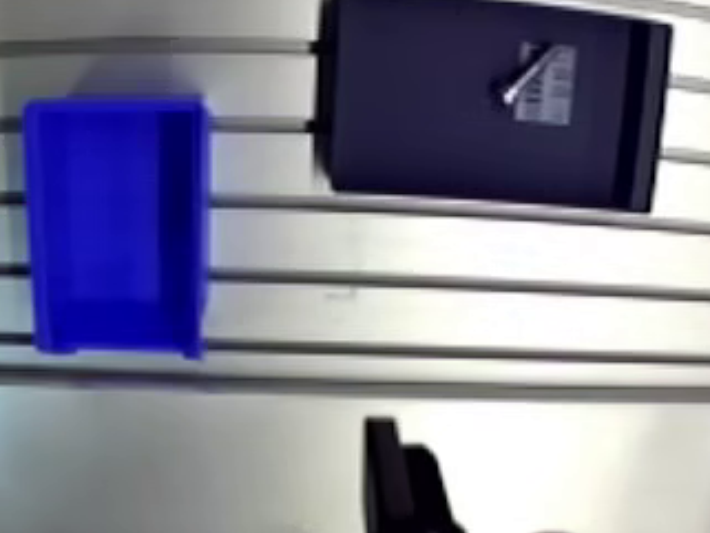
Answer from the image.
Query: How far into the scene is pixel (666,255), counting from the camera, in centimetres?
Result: 57.2
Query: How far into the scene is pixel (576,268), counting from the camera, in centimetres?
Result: 57.0
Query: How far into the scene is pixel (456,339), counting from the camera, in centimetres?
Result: 57.9
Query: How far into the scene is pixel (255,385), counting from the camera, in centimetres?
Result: 57.6
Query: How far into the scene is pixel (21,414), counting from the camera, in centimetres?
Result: 56.3
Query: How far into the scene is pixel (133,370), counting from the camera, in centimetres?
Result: 57.2
